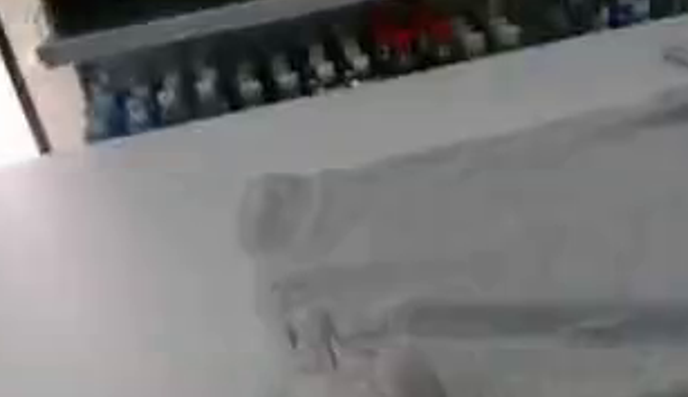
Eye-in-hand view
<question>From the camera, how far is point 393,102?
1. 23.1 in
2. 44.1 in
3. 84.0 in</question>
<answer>1. 23.1 in</answer>
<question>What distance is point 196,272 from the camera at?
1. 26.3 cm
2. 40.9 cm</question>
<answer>2. 40.9 cm</answer>
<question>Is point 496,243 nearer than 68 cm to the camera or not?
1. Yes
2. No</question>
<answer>1. Yes</answer>
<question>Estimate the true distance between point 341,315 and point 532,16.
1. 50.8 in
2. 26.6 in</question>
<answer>1. 50.8 in</answer>
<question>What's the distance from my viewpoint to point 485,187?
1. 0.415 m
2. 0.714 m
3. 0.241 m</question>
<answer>1. 0.415 m</answer>
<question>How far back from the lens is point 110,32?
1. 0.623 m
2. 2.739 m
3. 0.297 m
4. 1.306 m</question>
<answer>4. 1.306 m</answer>
